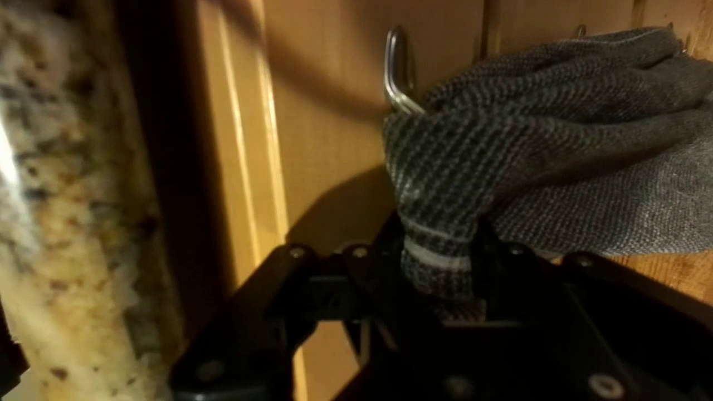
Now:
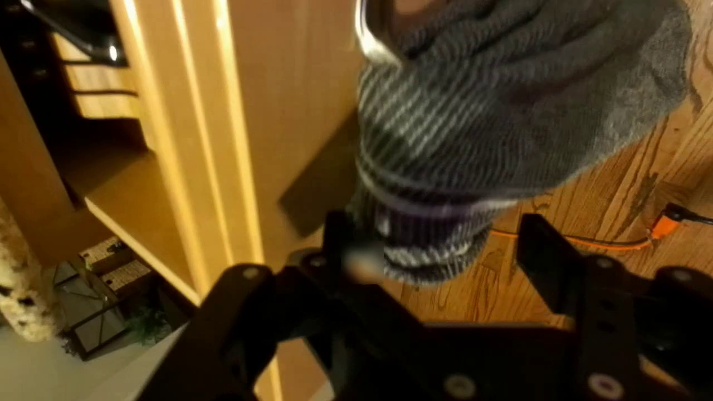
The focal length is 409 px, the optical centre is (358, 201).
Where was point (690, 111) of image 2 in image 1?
out of view
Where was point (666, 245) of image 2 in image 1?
out of view
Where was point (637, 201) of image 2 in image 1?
out of view
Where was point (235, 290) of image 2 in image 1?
on the gripper
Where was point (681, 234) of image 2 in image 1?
out of view
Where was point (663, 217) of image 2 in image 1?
out of view
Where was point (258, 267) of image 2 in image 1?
on the gripper
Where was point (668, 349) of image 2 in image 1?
on the gripper
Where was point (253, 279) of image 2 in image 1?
on the gripper
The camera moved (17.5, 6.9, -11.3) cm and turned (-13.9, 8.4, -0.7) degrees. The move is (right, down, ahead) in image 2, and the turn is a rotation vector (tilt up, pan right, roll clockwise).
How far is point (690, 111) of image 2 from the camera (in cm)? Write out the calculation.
Same point in image 1: out of view, so can't triangulate
Estimated depth ≈ 77.6 cm
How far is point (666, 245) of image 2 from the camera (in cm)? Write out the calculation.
Same point in image 1: out of view, so can't triangulate
Estimated depth ≈ 91.0 cm
